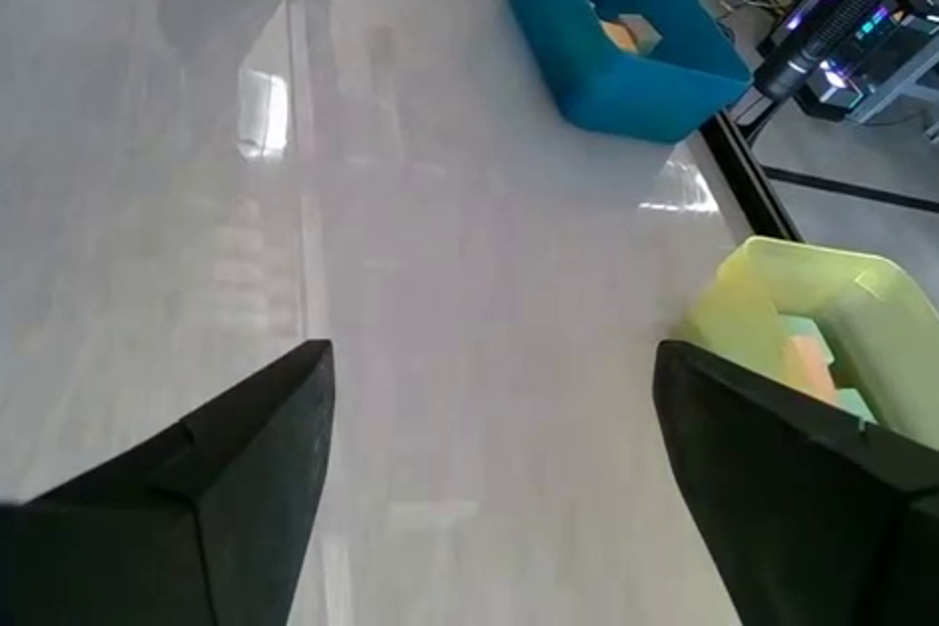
whats the distance to the yellow plastic bin at [902, 363] from the gripper fingers
Something like 35.5 centimetres.
